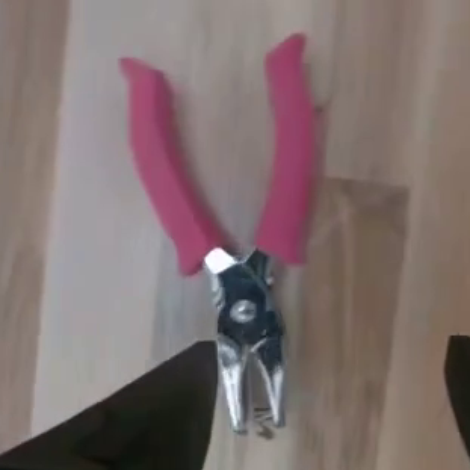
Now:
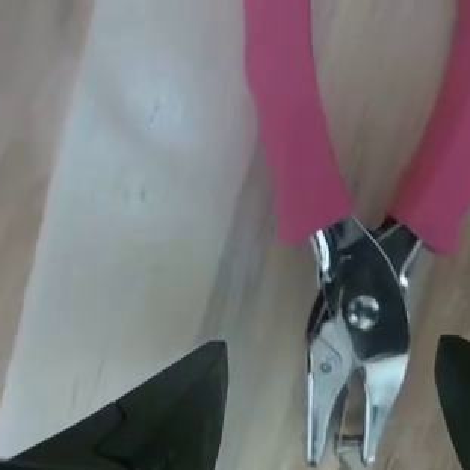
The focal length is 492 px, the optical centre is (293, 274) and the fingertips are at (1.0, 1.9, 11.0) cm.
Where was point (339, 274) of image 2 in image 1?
[220, 286]
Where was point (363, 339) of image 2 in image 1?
[246, 326]
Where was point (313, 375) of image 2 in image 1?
[223, 365]
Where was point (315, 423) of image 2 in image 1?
[233, 401]
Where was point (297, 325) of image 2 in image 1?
[214, 332]
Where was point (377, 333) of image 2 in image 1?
[257, 325]
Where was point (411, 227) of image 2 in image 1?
[263, 249]
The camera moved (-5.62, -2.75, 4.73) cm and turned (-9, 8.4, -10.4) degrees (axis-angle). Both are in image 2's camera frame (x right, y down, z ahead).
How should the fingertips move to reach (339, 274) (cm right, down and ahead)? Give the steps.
In image 1: (220, 286)
Lens distortion: small
Corrected for the turn = (220, 286) rotated by (9, -8.4, 10.4) degrees = (149, 187)
Parallax in x = 149 - 339 = -190 px
Pixels from centre = 149 - 293 = -144 px
Depth = (focal length * move right - pixels from centre * move ahead) / parallax = (492 * (-5.62) - (-144) * 4.73) / (-190) = (-2765.04 - (-681.12)) / (-190) = -2083.92 / (-190) = 11.0 cm
Right of the camera = (x - centre x) * depth / focal length = (339 - 293) * 11.0 / 492 = 1.0 cm
Down from the camera = (y - centre y) * depth / focal length = (274 - 274) * 11.0 / 492 = 0.0 cm
Offset = (right, down, depth) - fingertips = (1.0, 0.0, 11.0) - (1.0, 1.9, 11.0) = (0.0, -1.9, 0.0) cm
If I closed now, would that point be between the fingertips? maybe
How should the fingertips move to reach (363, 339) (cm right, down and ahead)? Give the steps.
In image 1: (246, 326)
Lens distortion: small
Corrected for the turn = (246, 326) rotated by (9, -8.4, 10.4) degrees = (170, 233)
Parallax in x = 170 - 363 = -193 px
Pixels from centre = 170 - 293 = -123 px
Depth = (focal length * move right - pixels from centre * move ahead) / parallax = (492 * (-5.62) - (-123) * 4.73) / (-193) = (-2765.04 - (-581.79)) / (-193) = -2183.25 / (-193) = 11.3 cm
Right of the camera = (x - centre x) * depth / focal length = (363 - 293) * 11.3 / 492 = 1.6 cm
Down from the camera = (y - centre y) * depth / focal length = (339 - 274) * 11.3 / 492 = 1.5 cm
Offset = (right, down, depth) - fingertips = (1.6, 1.5, 11.3) - (1.0, 1.9, 11.0) = (0.6, -0.4, 0.3) cm
If I closed now, would that point be between the fingertips? yes
